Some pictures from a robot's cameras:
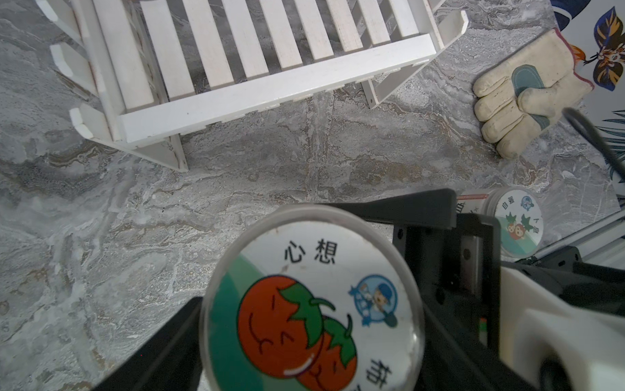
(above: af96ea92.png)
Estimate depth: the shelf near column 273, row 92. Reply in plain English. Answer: The shelf near column 273, row 92 has a depth from the camera of 17.9 centimetres.
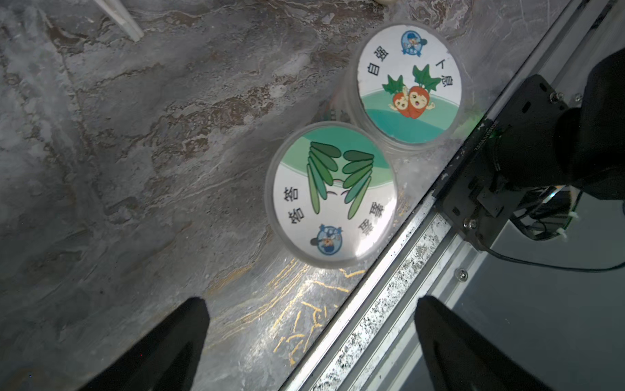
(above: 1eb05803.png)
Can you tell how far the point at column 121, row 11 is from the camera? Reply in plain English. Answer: Looking through the camera, the point at column 121, row 11 is about 17.1 centimetres away.
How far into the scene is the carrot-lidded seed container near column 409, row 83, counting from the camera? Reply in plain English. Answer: Seen from the camera, the carrot-lidded seed container near column 409, row 83 lies at a depth of 14.5 centimetres.
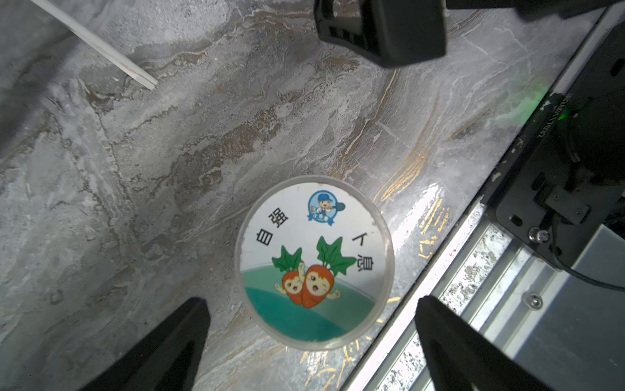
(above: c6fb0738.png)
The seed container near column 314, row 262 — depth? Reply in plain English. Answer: The estimated depth of the seed container near column 314, row 262 from the camera is 11.9 centimetres.
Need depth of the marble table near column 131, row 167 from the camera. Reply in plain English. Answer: The marble table near column 131, row 167 lies at roughly 21.6 centimetres from the camera.
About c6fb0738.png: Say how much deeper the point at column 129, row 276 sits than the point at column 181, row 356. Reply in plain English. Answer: The extra depth of the point at column 129, row 276 over the point at column 181, row 356 is 12.9 centimetres.
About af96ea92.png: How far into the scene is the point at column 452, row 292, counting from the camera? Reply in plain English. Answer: Looking through the camera, the point at column 452, row 292 is about 12.9 centimetres away.
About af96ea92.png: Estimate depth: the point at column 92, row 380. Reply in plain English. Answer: Along the camera's viewing axis, the point at column 92, row 380 is 27.2 centimetres out.
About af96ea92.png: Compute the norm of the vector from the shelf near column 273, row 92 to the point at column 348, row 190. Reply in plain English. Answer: Straight-line distance, the shelf near column 273, row 92 to the point at column 348, row 190: 19.4 centimetres.
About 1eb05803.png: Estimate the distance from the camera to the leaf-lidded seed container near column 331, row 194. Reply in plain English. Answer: Seen from the camera, the leaf-lidded seed container near column 331, row 194 lies at a depth of 13.6 centimetres.
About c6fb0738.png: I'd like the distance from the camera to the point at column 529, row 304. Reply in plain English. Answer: The point at column 529, row 304 is at a depth of 19.0 centimetres.
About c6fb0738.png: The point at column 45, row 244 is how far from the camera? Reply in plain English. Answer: The point at column 45, row 244 has a depth from the camera of 22.0 centimetres.
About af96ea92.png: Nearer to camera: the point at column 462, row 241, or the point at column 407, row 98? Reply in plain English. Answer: Comparing the point at column 462, row 241 with the point at column 407, row 98, the nearer to the camera is the point at column 462, row 241.
